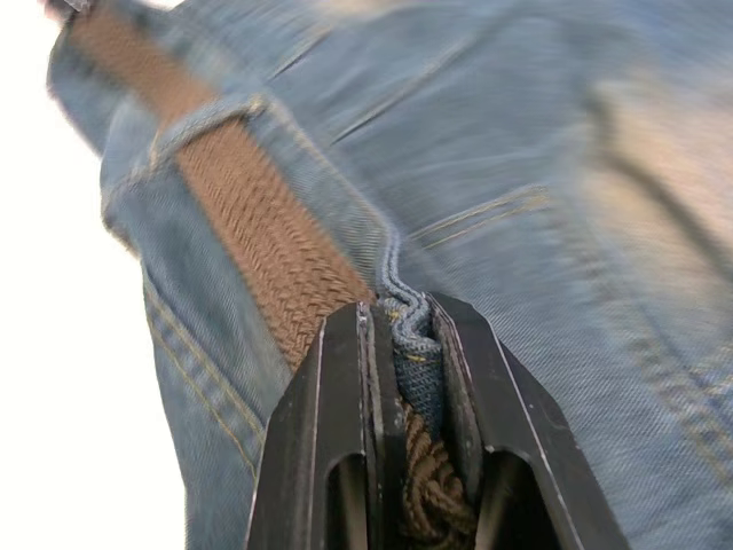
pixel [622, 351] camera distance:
11.9 cm
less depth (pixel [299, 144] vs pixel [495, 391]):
pixel [495, 391]
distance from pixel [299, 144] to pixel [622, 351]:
11.3 cm
